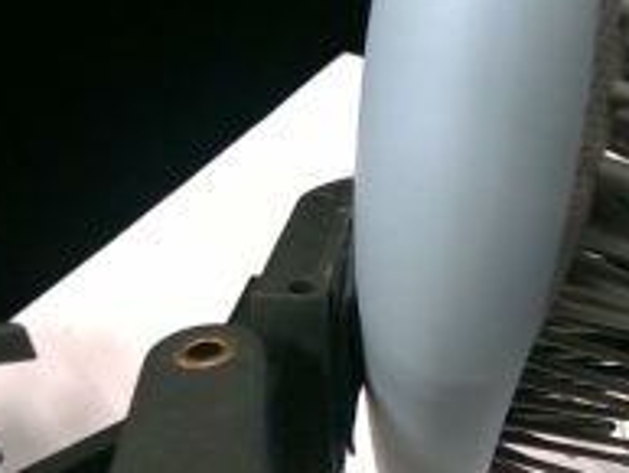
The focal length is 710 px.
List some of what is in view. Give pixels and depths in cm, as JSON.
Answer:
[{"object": "hairbrush", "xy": [464, 154], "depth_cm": 5.5}]

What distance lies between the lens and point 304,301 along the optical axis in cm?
7.6

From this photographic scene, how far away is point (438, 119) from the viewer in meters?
0.055

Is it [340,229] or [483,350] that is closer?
[483,350]

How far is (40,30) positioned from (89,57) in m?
0.079

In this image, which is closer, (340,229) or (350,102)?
(340,229)

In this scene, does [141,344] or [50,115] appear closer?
[141,344]

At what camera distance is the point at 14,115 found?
113.0 cm

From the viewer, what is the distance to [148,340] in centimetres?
50.1

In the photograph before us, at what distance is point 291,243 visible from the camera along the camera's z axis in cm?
8.8

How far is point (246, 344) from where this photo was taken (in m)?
0.075

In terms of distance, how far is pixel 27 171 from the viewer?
1165 mm

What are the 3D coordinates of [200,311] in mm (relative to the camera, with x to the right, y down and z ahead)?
(-74, 50, 499)

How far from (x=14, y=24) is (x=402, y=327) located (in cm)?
115.1

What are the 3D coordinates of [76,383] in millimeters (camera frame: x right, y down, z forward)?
(-153, 96, 502)

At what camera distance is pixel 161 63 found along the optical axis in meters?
1.244

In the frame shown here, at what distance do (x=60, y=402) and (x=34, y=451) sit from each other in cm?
3.4

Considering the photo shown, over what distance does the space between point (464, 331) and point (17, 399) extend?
0.506 meters
